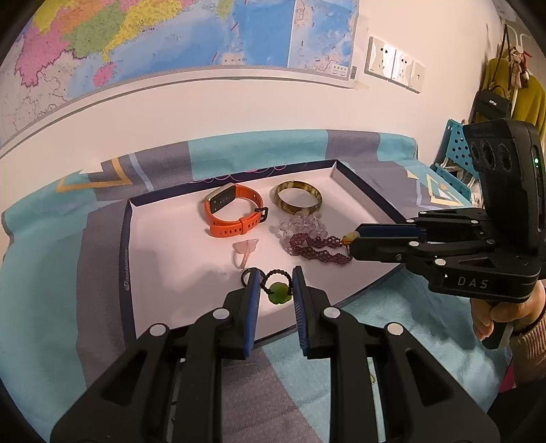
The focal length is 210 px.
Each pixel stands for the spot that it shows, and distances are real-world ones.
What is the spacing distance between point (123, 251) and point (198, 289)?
8.0 cm

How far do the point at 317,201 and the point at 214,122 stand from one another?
196 millimetres

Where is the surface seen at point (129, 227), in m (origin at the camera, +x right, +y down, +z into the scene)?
(-0.153, 0.008, 0.182)

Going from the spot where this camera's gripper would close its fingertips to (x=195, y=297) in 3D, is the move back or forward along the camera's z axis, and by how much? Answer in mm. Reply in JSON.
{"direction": "forward", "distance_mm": 30}

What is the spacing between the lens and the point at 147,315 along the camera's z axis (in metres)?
0.139

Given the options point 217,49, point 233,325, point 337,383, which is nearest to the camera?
point 337,383

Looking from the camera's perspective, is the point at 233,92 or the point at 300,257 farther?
the point at 233,92

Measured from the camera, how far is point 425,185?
0.362 metres

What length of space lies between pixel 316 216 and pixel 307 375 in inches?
6.93

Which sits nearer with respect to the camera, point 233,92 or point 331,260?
point 331,260

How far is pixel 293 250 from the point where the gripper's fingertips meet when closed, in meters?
0.077

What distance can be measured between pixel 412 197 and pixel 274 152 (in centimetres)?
25.8

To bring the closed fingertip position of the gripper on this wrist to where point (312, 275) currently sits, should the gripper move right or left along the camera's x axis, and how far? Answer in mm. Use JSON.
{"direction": "right", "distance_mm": 35}

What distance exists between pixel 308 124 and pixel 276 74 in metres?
0.118

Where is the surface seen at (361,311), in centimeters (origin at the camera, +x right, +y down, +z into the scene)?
(7.9, 8.3, 16.6)

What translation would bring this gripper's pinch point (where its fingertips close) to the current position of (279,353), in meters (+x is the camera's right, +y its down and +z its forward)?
(0.004, 0.067, 0.006)

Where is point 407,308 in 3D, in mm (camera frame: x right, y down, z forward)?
(135, 90, 168)

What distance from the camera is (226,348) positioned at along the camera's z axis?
0.215ft

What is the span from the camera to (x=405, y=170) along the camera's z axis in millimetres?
398

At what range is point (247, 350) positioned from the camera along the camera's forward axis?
0.221ft

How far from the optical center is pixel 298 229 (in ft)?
0.699

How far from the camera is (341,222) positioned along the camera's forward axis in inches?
9.81

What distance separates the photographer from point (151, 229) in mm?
207

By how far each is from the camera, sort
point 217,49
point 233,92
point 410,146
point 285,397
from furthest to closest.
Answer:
point 410,146 > point 233,92 > point 217,49 > point 285,397

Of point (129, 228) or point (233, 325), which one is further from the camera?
point (129, 228)

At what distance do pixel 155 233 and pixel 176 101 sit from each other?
187mm

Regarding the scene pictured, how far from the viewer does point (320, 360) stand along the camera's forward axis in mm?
134
